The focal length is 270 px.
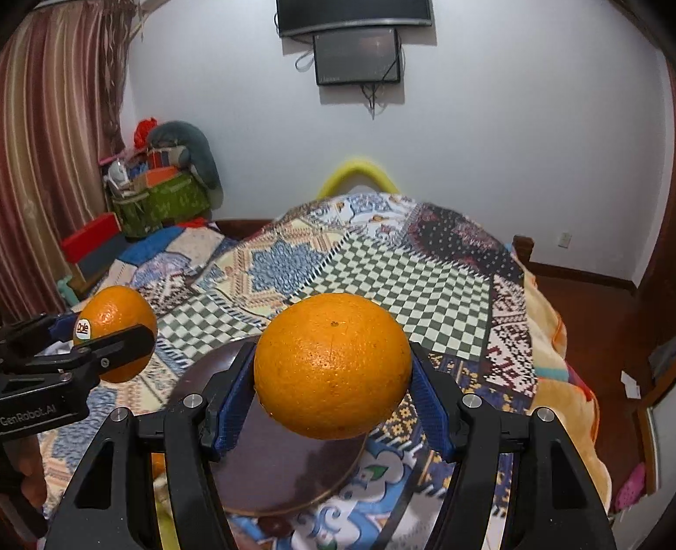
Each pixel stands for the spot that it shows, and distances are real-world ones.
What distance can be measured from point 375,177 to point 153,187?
47.01 inches

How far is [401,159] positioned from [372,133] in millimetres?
191

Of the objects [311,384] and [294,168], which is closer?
[311,384]

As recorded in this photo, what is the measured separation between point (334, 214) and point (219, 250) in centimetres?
54.0

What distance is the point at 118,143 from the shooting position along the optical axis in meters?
1.285

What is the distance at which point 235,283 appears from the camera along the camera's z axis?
1.283 feet

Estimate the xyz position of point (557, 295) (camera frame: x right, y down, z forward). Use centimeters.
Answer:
(125.9, 10.5, 116.0)

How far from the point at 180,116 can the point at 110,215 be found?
0.941m

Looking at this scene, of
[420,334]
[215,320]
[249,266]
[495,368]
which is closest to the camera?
[495,368]

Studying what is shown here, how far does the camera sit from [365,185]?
133.0cm

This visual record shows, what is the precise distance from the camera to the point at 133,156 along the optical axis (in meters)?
1.275

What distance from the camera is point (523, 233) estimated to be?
1232mm

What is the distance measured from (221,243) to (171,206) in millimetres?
713

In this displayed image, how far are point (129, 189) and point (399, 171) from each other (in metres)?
1.571

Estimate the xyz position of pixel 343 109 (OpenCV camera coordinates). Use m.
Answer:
(0.033, -0.808, 1.140)

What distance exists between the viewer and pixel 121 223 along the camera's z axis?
51.07 inches

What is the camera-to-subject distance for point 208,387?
0.255 ft

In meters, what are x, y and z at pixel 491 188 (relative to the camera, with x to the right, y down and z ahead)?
(0.782, -0.440, 1.160)

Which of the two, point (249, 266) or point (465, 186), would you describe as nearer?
point (249, 266)

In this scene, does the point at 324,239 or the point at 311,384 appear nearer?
the point at 311,384

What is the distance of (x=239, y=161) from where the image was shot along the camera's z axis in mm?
1420

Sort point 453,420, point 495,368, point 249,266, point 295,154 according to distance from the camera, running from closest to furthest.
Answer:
point 453,420
point 495,368
point 249,266
point 295,154

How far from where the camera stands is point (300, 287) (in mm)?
400
